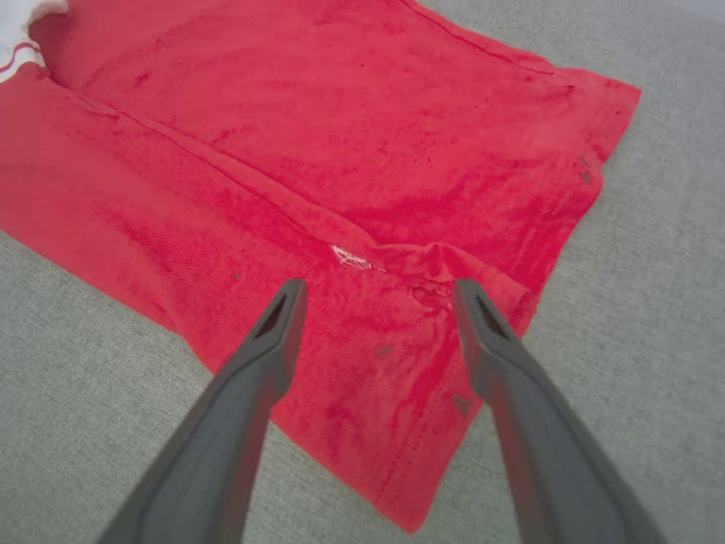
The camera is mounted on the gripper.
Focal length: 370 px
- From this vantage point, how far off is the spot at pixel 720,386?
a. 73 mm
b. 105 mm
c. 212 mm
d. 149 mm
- d
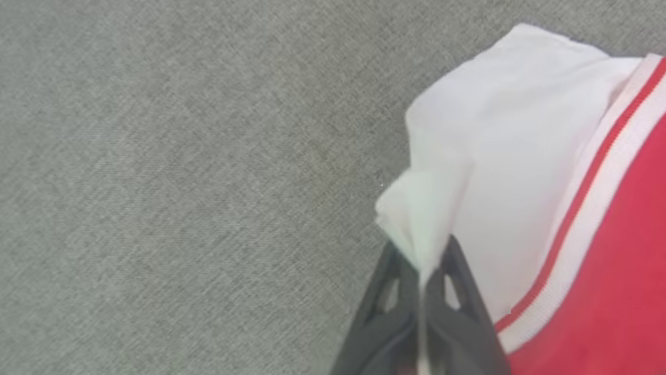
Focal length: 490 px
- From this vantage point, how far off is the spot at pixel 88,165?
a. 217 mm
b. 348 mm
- a
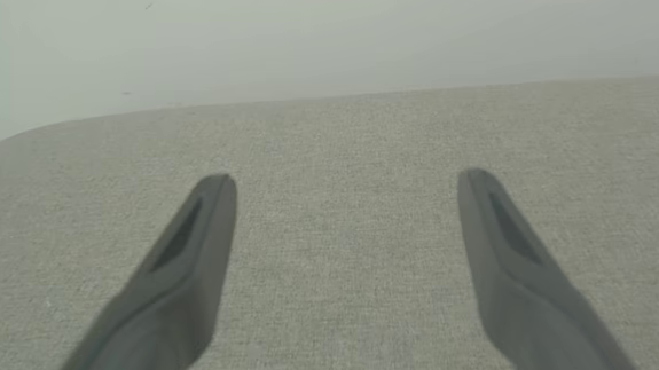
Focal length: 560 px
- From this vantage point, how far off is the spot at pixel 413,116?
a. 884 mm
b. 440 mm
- b
